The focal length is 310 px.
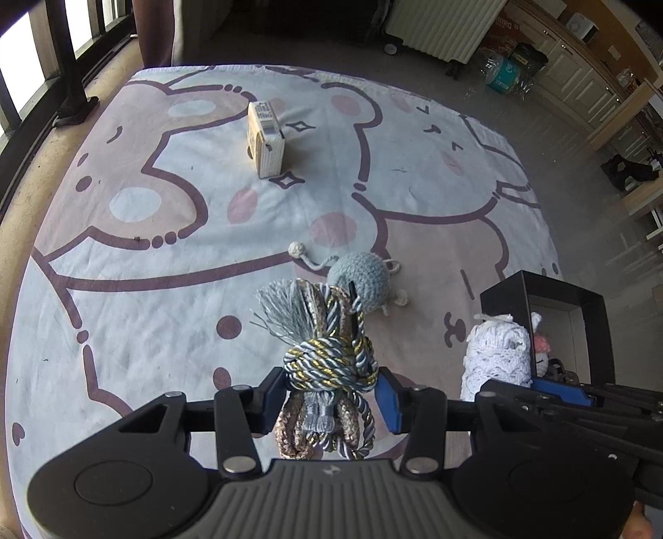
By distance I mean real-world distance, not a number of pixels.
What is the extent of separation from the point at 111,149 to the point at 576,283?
1.051 meters

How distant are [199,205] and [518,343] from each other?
29.6 cm

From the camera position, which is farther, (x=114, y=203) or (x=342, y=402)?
(x=114, y=203)

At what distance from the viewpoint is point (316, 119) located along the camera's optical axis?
356 mm

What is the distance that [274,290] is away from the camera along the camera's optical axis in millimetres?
143

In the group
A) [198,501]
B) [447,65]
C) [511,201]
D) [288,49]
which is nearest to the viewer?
[198,501]

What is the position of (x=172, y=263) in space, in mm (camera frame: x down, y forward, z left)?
(-37, 252, 143)

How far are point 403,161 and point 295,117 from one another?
0.152 m

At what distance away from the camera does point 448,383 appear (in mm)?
279

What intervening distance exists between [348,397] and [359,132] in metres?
0.355

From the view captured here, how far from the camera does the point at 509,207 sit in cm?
40.0

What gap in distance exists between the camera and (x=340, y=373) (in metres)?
0.138

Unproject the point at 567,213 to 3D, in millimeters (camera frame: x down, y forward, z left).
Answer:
(-305, 785, -790)

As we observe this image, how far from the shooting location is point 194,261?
25.7 cm

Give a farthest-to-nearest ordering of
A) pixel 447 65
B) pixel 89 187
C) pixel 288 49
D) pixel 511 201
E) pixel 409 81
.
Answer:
pixel 447 65
pixel 409 81
pixel 288 49
pixel 511 201
pixel 89 187

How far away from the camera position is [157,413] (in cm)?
8.2

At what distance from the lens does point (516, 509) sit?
42 millimetres

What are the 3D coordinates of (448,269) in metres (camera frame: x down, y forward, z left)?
(-0.038, 0.322, -0.127)

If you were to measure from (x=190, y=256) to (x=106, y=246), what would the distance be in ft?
0.315

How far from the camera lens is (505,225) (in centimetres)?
38.1

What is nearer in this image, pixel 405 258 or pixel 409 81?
pixel 405 258

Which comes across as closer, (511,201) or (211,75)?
(211,75)

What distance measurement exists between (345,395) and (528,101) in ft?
5.691
